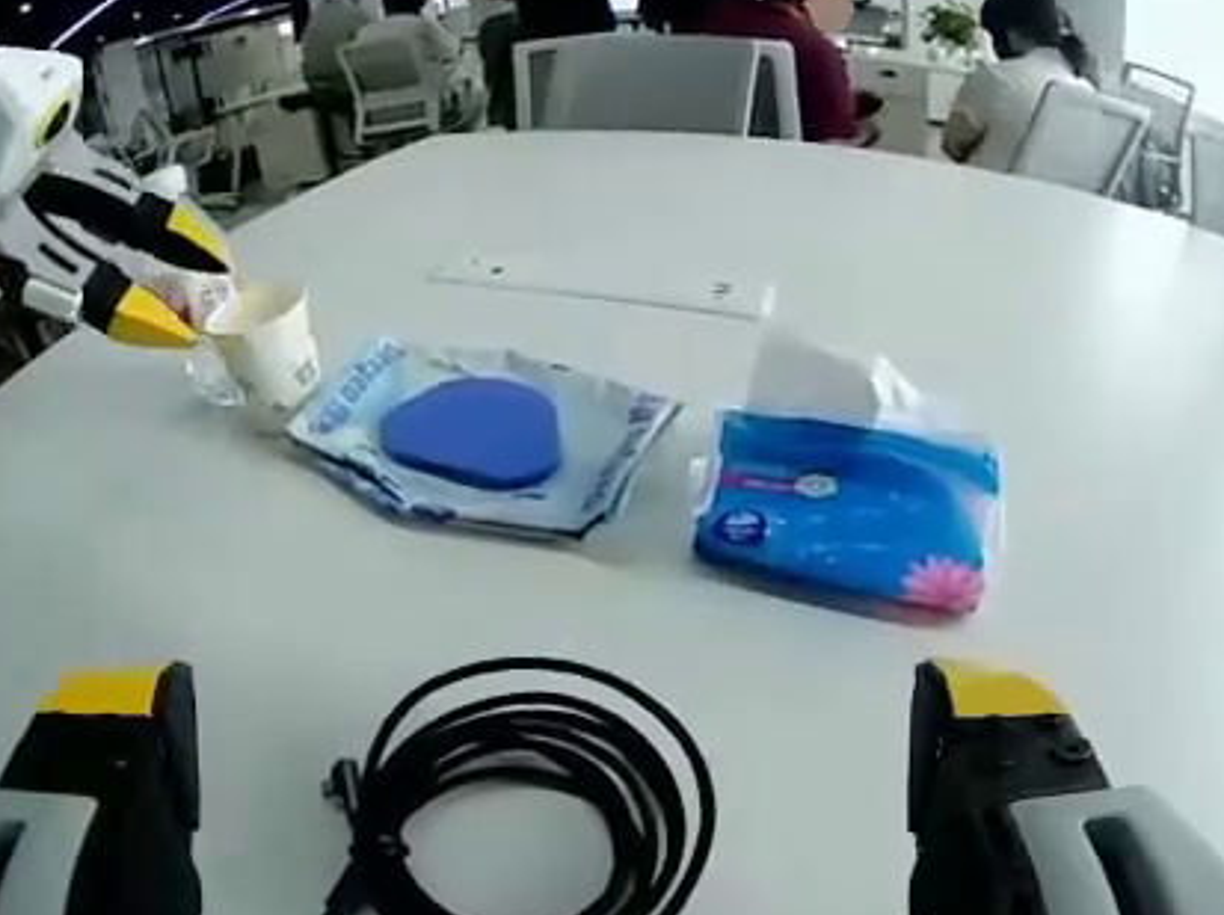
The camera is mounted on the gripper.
To be horizontally centred in the photo, the paper cup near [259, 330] would need to move right.
The horizontal direction the blue disc must move in the image to reach the blue tissue pack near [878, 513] is right.
Considering only the image's vertical axis, the way the paper cup lies from the blue tissue pack is up.
